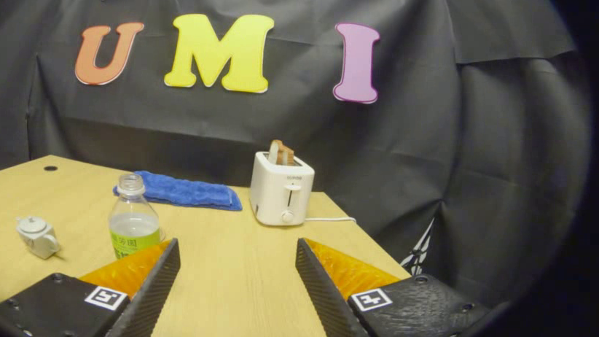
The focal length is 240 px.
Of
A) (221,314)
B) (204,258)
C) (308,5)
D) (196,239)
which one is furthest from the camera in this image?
(308,5)

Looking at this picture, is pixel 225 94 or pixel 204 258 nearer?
pixel 204 258

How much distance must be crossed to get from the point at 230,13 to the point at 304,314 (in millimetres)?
931

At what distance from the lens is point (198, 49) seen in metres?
0.63

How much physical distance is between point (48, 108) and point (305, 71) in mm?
1148

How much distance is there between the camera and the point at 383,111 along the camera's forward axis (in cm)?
70.4

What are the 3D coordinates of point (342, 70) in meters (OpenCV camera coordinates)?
(0.149, -0.334, 0.664)

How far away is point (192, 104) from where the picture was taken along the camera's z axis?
2.199 feet

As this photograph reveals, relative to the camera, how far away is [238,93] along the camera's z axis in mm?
679

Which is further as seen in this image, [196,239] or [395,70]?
[395,70]

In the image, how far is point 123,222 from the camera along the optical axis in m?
0.19

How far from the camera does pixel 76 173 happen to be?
529 mm

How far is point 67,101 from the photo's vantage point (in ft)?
1.90

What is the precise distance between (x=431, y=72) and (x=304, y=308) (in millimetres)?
826

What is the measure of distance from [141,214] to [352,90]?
0.67m

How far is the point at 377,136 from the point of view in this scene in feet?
2.39

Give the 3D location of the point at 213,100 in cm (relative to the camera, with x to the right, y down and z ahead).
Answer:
(-26.8, -24.4, 67.6)
